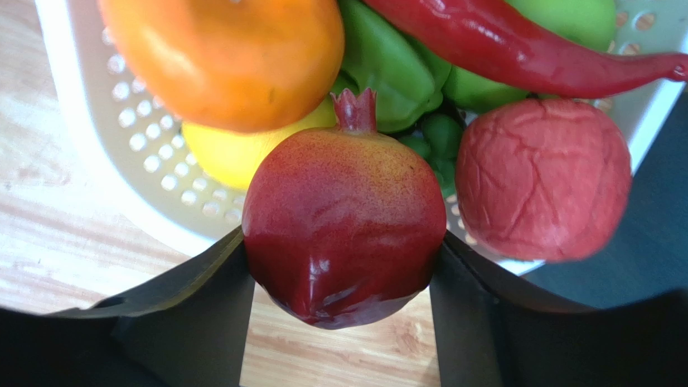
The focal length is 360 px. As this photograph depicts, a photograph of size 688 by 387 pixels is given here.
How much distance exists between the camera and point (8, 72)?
0.706 ft

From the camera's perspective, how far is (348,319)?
10.7 centimetres

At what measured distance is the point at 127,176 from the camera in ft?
0.519

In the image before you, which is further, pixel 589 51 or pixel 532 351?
pixel 589 51

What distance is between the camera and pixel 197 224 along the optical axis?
0.171 m

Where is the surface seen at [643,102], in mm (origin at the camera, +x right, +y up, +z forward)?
(120, 36, 143)

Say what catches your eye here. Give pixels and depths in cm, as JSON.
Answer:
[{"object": "green pepper", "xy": [389, 74], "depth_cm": 14.3}, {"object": "red pomegranate", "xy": [343, 191], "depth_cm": 10.3}, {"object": "wrinkled red fruit", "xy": [544, 179], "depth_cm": 12.2}, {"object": "yellow fruit", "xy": [226, 154], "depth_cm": 16.9}, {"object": "basket", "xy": [130, 132], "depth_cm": 16.2}, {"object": "red chili", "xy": [507, 40], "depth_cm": 11.4}]

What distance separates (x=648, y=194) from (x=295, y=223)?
0.206 metres

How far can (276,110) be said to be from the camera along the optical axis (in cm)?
12.1

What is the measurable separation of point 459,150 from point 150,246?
0.778ft

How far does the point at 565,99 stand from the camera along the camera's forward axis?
128 millimetres

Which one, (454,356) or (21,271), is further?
(21,271)

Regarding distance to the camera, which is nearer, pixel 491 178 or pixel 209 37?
pixel 209 37

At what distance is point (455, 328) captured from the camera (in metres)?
0.099

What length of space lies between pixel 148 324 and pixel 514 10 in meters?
0.131

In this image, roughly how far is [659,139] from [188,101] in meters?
0.251

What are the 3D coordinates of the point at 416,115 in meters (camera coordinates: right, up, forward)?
(0.031, 0.034, 0.154)

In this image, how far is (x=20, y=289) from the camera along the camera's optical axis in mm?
287
